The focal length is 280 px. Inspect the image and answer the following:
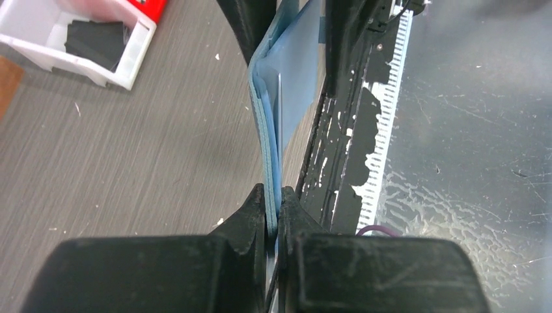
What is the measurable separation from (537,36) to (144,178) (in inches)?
31.22

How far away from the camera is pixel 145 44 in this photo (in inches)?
17.62

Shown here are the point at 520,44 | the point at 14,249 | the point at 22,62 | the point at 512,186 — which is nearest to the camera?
the point at 14,249

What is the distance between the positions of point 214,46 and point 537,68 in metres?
0.624

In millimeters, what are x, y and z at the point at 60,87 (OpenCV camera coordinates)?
(-350, -114, 451)

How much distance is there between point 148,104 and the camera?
1.510 feet

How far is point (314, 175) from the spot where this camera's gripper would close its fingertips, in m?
0.321

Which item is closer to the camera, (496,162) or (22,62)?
(22,62)

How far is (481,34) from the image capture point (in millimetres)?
550

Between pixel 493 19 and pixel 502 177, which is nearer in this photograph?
pixel 502 177

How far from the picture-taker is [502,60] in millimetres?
543

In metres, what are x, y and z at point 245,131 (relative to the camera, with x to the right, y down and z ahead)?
(-0.051, -0.045, 0.468)

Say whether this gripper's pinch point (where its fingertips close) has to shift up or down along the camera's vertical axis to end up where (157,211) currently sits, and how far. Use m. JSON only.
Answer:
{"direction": "down", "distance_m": 0.064}

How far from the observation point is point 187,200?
17.24 inches

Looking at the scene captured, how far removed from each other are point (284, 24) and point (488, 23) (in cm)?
61.7

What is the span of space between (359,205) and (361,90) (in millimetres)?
200

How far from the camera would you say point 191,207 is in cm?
43.7

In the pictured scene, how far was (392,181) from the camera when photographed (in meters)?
0.473

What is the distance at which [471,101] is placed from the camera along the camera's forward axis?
1.700ft

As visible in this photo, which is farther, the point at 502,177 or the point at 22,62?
the point at 502,177

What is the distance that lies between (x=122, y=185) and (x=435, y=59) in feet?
1.948

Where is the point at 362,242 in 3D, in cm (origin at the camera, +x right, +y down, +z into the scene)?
(1.0, 1.0, 3.4)

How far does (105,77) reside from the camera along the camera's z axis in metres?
0.413

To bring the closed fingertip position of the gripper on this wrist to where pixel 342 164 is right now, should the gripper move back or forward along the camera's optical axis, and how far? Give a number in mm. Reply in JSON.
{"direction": "forward", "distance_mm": 322}

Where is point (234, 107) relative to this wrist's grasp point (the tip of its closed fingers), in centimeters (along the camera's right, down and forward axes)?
(-6.8, -10.2, 32.4)

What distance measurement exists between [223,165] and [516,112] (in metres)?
0.550

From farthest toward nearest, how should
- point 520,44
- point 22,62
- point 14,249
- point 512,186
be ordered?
point 520,44, point 512,186, point 22,62, point 14,249
